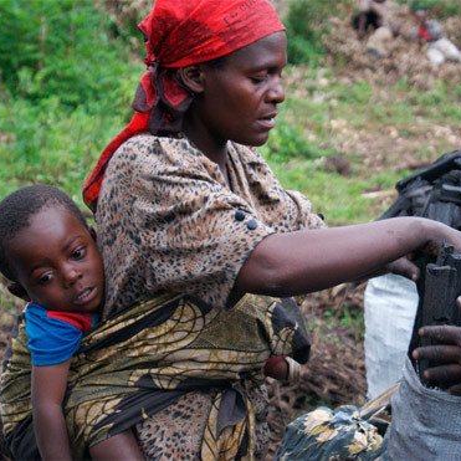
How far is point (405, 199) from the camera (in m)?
4.316
